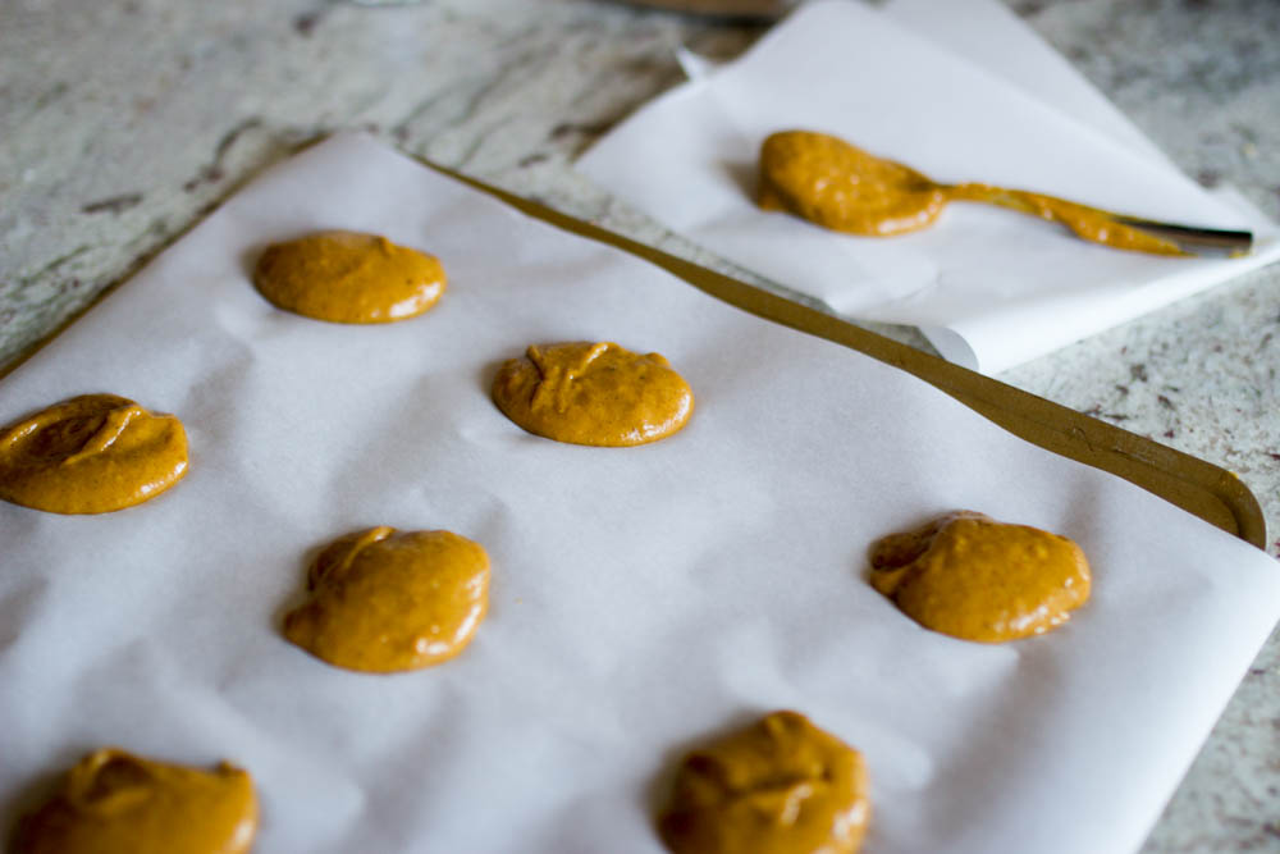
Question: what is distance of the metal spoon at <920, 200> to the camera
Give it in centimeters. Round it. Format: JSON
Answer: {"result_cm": 56}

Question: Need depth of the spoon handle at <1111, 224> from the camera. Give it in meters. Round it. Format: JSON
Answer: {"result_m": 0.55}

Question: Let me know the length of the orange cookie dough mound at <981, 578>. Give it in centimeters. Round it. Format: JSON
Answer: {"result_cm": 6}

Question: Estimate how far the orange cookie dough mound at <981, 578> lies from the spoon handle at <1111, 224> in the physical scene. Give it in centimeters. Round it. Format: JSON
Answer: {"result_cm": 17}

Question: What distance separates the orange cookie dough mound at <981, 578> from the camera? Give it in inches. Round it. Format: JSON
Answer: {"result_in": 17}

